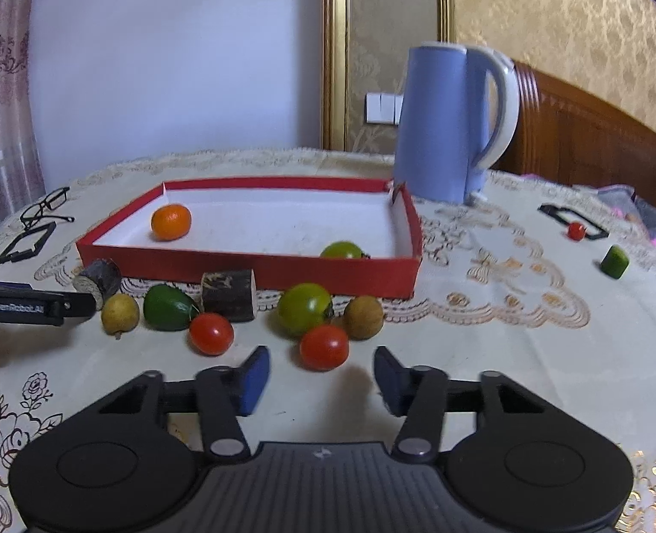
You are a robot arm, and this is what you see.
For this image, determine the depth of the spot at pixel x=449, y=264. Answer: 27.8 centimeters
For this image, determine the depth of the spot at pixel x=568, y=135. Answer: 84.7 centimeters
For this image, determine the depth of the spot at pixel x=386, y=10. Answer: 71.7 centimeters
For this image, determine the depth of the spot at pixel x=413, y=165. Answer: 42.9 centimeters
